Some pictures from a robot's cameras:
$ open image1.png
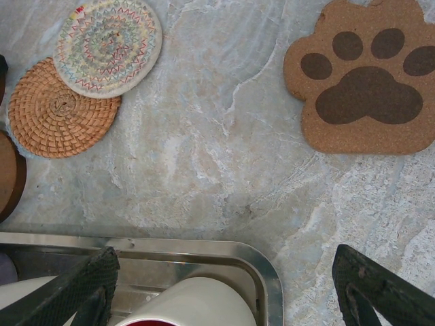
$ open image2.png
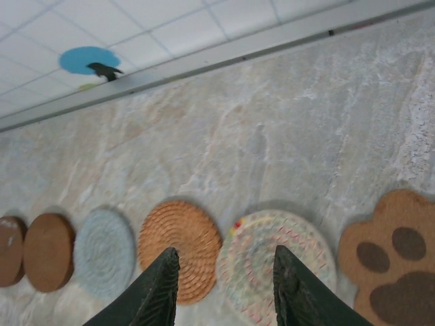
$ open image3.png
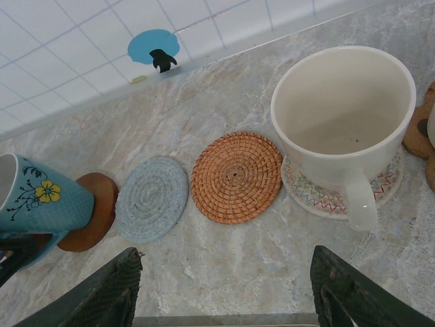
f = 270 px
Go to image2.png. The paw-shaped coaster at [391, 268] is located 0.165 m from the end effector's fingertips.
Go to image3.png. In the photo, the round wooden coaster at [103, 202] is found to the left of the gripper.
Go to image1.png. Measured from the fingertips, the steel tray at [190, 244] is 0.119 m away.
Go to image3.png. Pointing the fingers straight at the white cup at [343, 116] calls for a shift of 0.101 m to the right and 0.010 m up.
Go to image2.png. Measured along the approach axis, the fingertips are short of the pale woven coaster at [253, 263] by 0.107 m.
